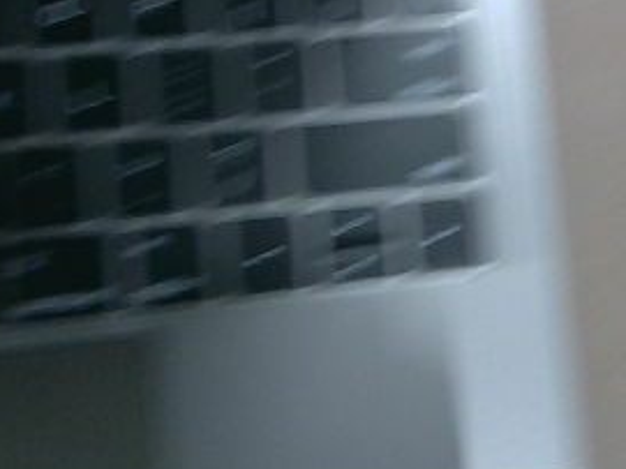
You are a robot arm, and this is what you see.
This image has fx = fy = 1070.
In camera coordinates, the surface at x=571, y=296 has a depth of 23.8 cm.
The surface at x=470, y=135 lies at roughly 23.4 cm from the camera.
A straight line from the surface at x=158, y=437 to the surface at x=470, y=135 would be 9.1 cm long.
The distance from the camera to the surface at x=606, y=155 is 24.2 cm.
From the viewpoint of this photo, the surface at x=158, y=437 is 23.0 cm away.
